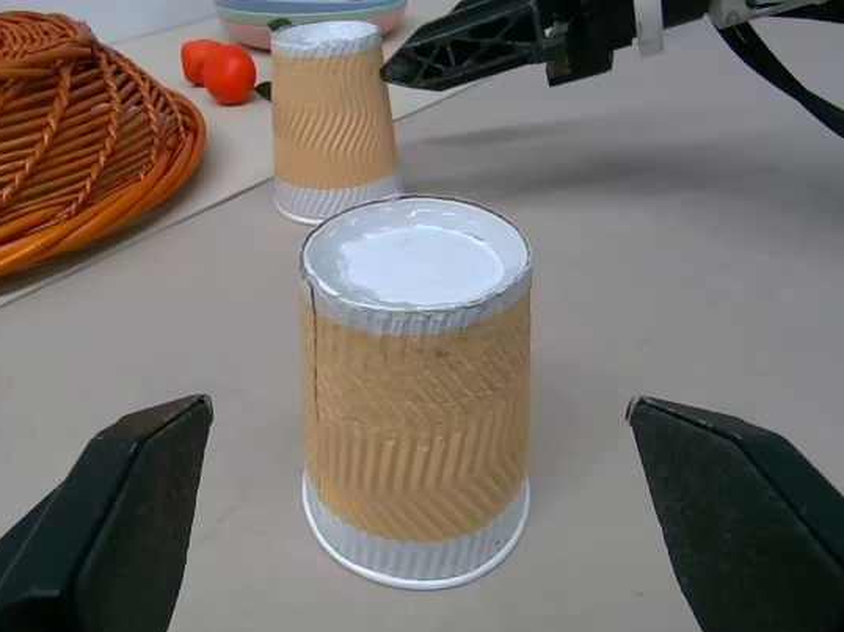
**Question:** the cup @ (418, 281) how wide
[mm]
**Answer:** Best guess: 59 mm.

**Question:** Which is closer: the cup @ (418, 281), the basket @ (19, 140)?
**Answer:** The cup is in front.

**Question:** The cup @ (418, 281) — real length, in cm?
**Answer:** around 10.7 cm

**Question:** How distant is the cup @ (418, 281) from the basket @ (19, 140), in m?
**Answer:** I'd say 0.242 m.

